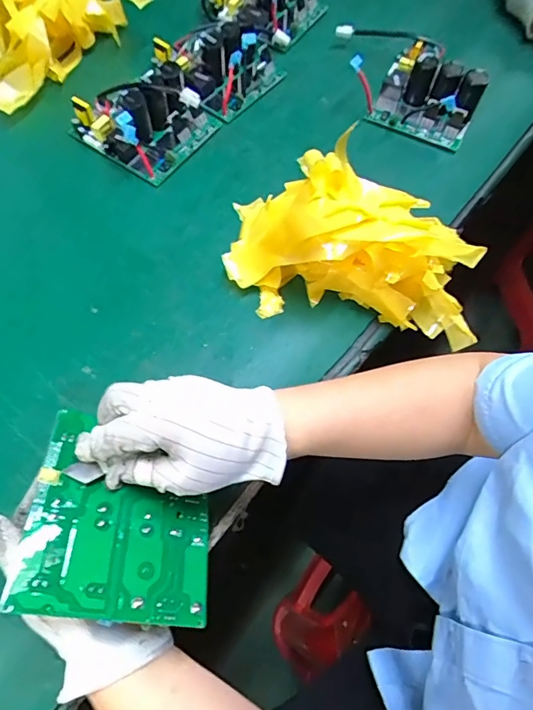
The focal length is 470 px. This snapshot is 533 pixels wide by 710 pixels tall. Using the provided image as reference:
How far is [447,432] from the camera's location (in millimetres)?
388

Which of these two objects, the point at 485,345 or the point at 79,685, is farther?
the point at 485,345

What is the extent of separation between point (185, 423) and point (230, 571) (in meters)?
0.79

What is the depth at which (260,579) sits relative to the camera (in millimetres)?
995

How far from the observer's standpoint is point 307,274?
0.47 m

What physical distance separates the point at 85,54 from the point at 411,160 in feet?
1.48

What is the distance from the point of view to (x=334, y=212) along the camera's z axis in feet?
1.31

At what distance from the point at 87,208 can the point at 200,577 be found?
42.1cm

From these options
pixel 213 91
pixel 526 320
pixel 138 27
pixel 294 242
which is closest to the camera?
pixel 294 242

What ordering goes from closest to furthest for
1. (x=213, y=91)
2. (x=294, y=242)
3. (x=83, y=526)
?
(x=83, y=526) → (x=294, y=242) → (x=213, y=91)

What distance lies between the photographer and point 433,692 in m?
0.35

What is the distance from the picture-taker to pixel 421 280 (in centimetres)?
43.8

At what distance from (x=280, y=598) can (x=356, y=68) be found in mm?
969

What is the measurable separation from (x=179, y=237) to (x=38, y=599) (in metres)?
0.36

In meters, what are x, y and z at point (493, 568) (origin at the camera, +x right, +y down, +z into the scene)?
(0.148, 0.139, 0.305)

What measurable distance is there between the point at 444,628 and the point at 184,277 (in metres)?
0.39

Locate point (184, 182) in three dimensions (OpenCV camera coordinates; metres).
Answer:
(-0.094, -0.199, 0.537)

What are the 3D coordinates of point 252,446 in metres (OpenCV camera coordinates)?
(-0.010, 0.063, 0.321)

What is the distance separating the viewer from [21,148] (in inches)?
22.44

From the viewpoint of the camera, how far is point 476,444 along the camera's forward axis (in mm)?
395

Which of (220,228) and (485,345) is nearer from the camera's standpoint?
(220,228)

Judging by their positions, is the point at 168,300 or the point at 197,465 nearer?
the point at 197,465

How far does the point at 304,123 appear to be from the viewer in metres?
0.59
